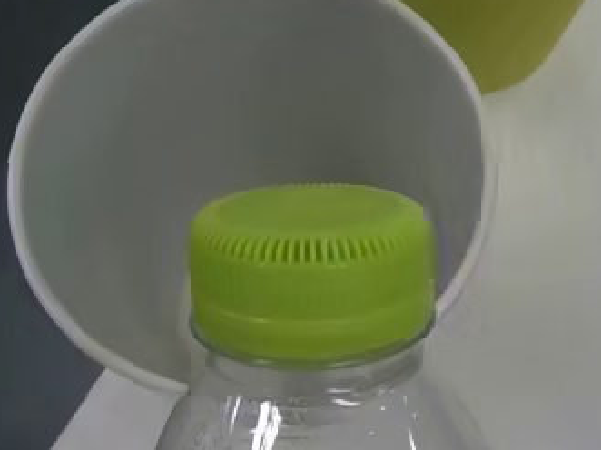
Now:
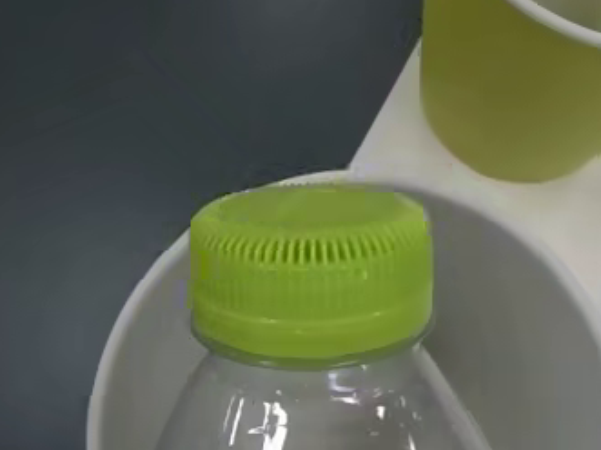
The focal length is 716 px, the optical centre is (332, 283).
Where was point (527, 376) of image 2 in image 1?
[429, 183]
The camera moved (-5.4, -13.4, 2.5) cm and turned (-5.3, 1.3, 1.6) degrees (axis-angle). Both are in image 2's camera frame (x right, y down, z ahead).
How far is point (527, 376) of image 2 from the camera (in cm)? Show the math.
In image 1: (429, 183)
Lens distortion: small
With the camera's turn undone = (429, 183) rotated by (5.3, -1.3, -1.6) degrees = (410, 112)
Disparity in y = 112 - 376 = -264 px
Pixels from centre = 112 - 283 = -171 px
Depth = (focal length * move down - pixels from centre * move ahead) / disparity = (716 * (-13.4) - (-171) * 2.5) / (-264) = (-9594.4 - (-427.5)) / (-264) = -9166.9 / (-264) = 34.7 cm
